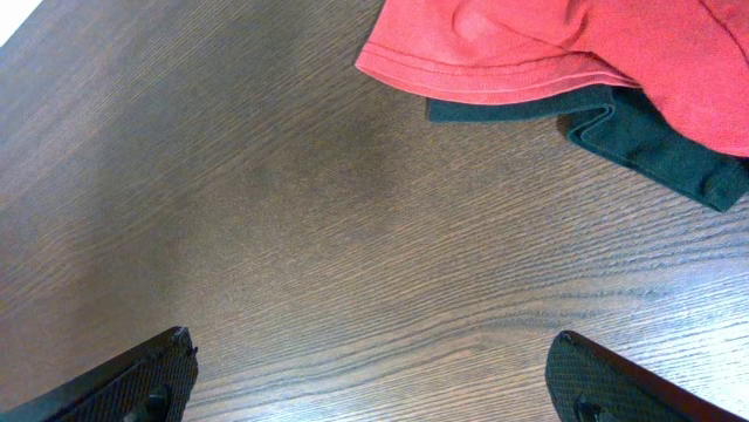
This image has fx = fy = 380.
The left/right displacement of the dark garment at 655,148 relative to the tool tip is 14 centimeters right.
The forward offset of the dark garment at 655,148 from the gripper's fingertips along the tool axis is 11 centimeters.
